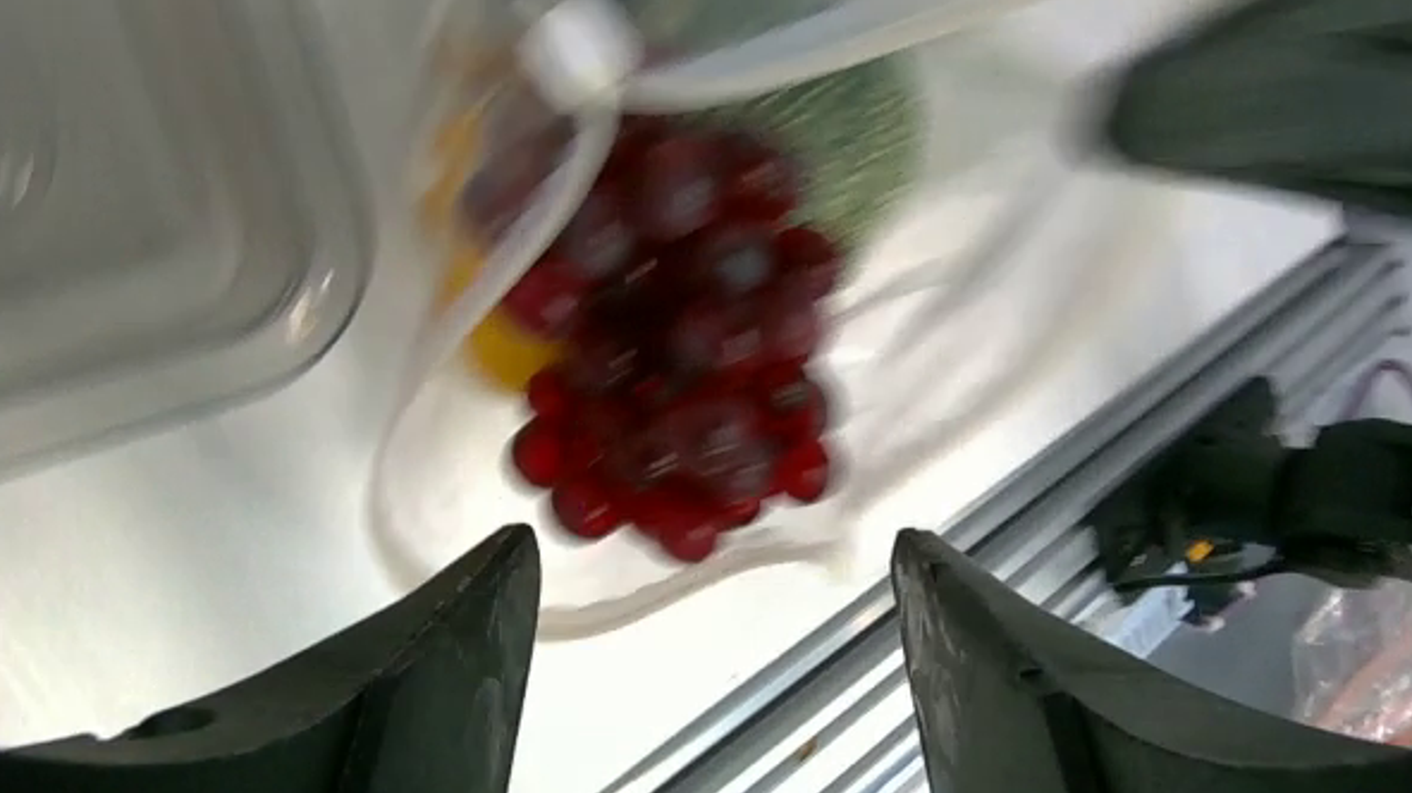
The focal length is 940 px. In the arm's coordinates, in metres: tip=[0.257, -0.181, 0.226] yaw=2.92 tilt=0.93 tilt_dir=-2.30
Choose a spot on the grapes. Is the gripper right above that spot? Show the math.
Grapes: pixel (672, 361)
Spot straight below the gripper: (392, 434)
Gap right in the image ≈ 0.025 m
Gap up in the image ≈ 0.029 m
Image right, in the arm's axes = (cos(yaw), sin(yaw)) = (cos(2.92), sin(2.92)) = (-0.976, 0.220)
Image up, in the arm's axes = (-sin(yaw), cos(yaw)) = (-0.220, -0.976)
Move = gap right × image right + gap up × image up = 0.025 × (-0.976, 0.220) + 0.029 × (-0.220, -0.976) = (-0.031, -0.023) m
New position = tip + move = (0.257, -0.181) + (-0.031, -0.023) = (0.226, -0.204) m
Distance to move = √((-0.031)² + (-0.023)²) = 0.039 m
Lined up (within 0.02 m)? 0.039 ≥ 0.02, so no
